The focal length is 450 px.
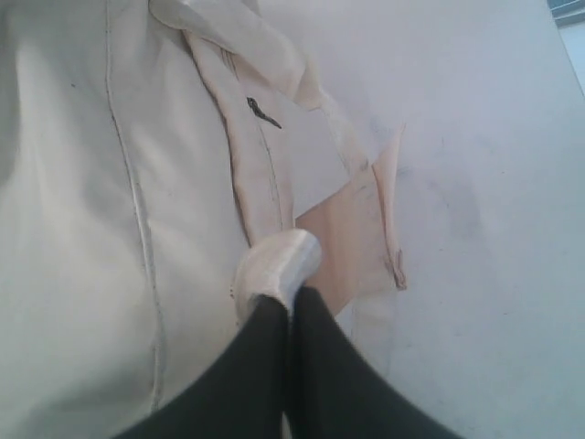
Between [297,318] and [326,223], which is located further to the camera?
[326,223]

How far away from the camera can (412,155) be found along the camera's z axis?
422 millimetres

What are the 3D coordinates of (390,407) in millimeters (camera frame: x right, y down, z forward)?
(15, 31, 67)

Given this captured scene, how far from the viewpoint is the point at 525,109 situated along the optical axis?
17.20 inches

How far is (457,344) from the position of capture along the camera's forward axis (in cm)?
36.2

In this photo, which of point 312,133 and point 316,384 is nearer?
point 316,384

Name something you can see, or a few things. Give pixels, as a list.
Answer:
- bag (64, 183)

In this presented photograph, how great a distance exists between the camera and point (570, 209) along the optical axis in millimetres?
400

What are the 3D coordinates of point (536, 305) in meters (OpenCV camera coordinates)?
(0.200, 0.085, 0.372)

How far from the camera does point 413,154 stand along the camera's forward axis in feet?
1.384

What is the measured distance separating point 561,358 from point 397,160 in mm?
207

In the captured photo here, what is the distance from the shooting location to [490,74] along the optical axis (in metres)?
0.452

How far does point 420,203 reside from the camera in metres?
0.404

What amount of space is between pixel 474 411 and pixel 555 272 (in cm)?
13.4

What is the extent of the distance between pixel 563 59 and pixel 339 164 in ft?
0.834

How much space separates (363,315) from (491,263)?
11.9 centimetres

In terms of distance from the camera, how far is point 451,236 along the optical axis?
1.290ft

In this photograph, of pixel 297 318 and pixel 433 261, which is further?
pixel 433 261
